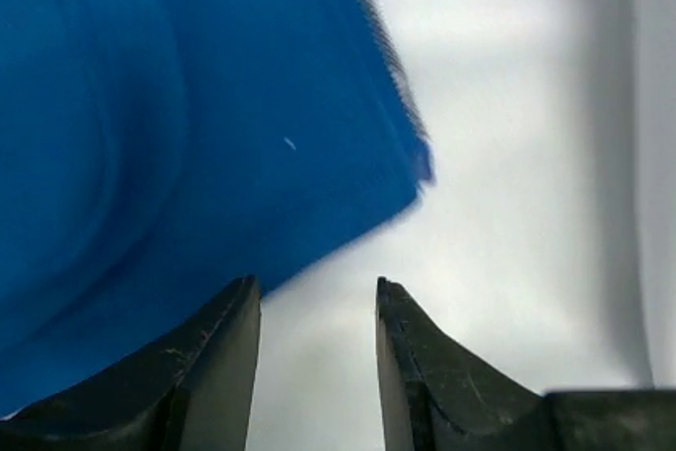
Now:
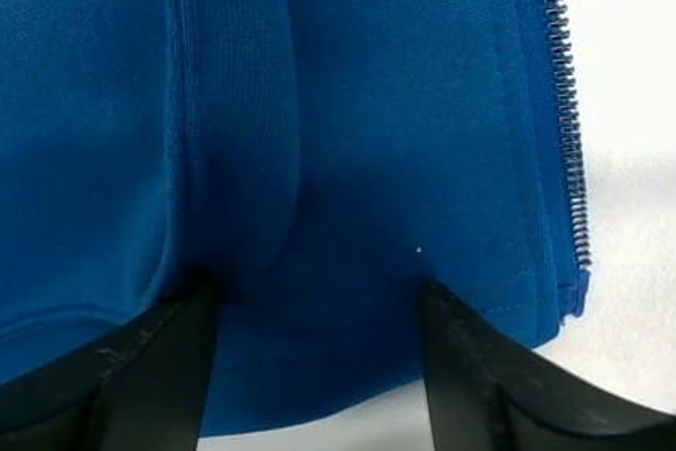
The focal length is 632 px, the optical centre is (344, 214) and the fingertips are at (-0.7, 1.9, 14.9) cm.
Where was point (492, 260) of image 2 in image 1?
[350, 142]
